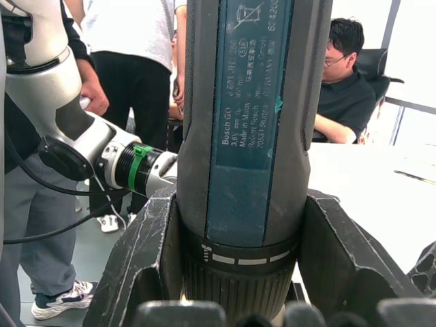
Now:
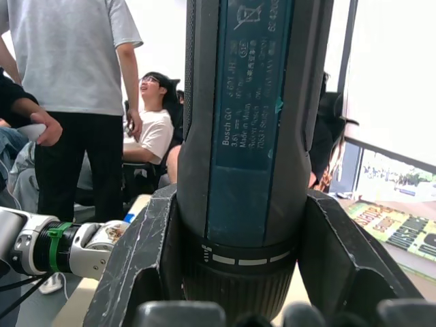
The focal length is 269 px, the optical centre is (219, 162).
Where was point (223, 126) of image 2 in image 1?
moved
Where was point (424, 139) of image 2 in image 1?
out of view
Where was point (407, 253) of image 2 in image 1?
out of view
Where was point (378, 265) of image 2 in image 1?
on the gripper
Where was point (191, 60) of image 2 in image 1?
on the gripper
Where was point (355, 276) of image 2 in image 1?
on the gripper
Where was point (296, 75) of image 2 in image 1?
on the gripper
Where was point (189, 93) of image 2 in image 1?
on the gripper
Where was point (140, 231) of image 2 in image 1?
on the gripper
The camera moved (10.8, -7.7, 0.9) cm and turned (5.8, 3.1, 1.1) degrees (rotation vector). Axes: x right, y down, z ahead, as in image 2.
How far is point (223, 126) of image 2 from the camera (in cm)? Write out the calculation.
Same point in image 1: it moved, so can't triangulate
Depth ~ 6.3 cm
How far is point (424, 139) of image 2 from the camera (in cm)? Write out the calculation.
Same point in image 1: out of view, so can't triangulate
Depth ~ 91.4 cm
